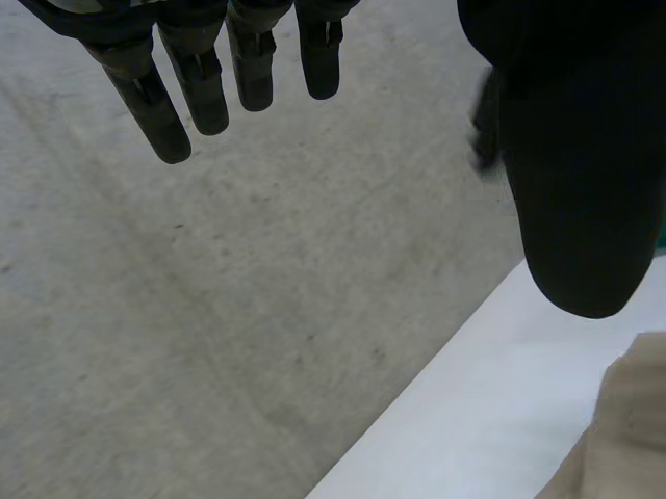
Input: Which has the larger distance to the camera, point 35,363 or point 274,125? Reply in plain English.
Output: Point 274,125.
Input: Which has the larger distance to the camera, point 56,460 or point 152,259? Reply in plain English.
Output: Point 152,259.
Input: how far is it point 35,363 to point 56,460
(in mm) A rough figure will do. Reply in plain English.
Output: Close to 119 millimeters.
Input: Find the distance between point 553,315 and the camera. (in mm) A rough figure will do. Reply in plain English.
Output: I'd say 547 millimeters.
